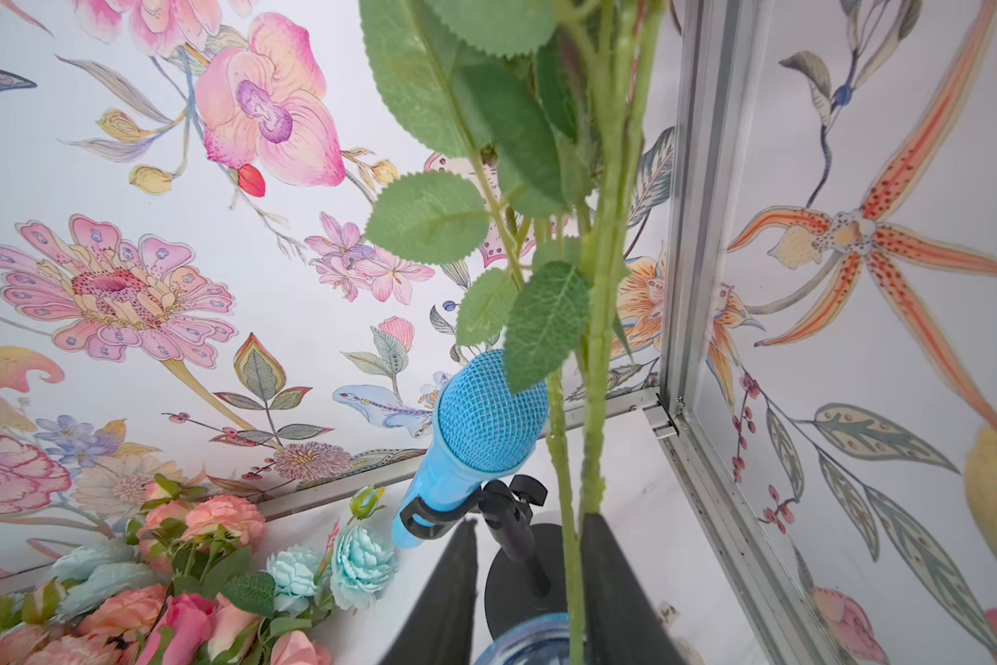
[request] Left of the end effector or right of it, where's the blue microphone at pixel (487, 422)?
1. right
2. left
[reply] 2
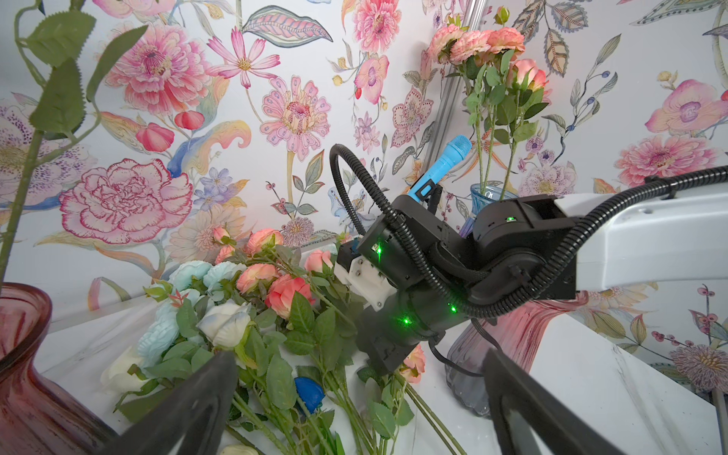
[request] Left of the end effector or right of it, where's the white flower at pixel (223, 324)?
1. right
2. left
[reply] 2
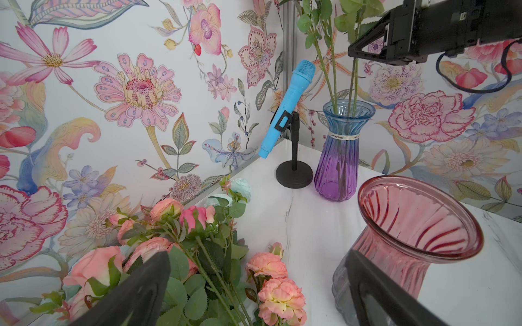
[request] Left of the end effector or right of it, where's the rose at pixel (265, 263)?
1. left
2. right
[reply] 2
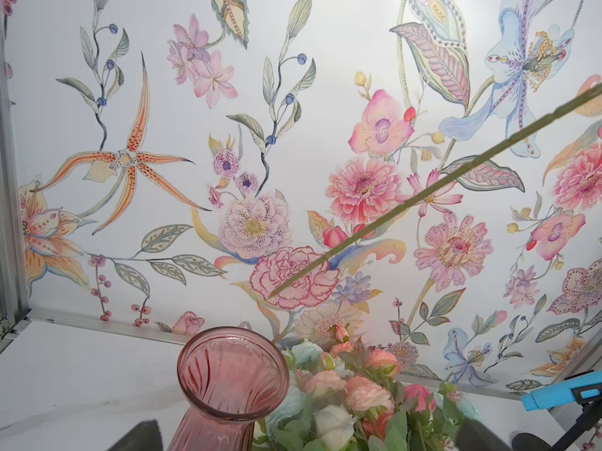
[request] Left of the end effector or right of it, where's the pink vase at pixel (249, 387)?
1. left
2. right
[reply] 1
